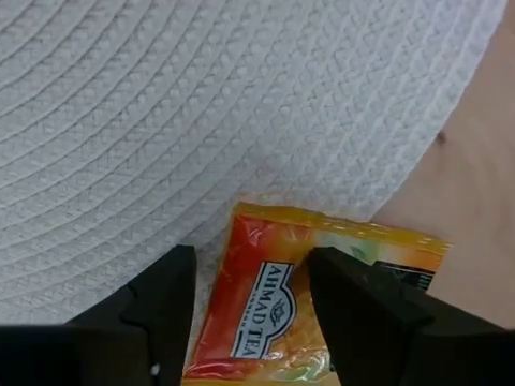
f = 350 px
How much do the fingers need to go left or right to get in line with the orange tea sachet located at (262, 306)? 0.1 inches to the right
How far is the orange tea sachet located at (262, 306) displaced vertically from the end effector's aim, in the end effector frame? 0.4 inches down
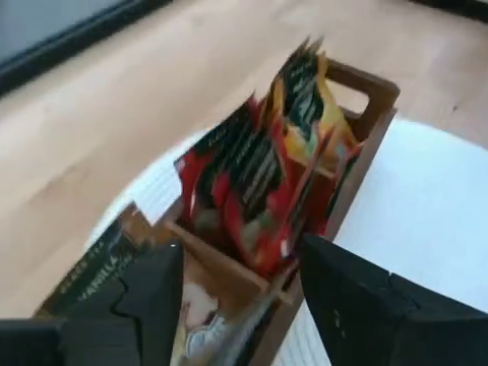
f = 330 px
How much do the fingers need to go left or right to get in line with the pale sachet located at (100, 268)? 2.0 inches to the left
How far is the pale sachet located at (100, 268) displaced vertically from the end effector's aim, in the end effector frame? 0.7 inches down
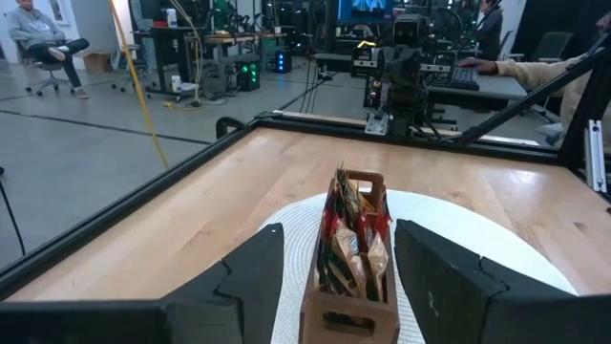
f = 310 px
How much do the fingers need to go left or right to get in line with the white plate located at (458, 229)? 7.8 inches to the right
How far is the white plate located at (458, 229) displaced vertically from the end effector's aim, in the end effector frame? 6.4 inches down
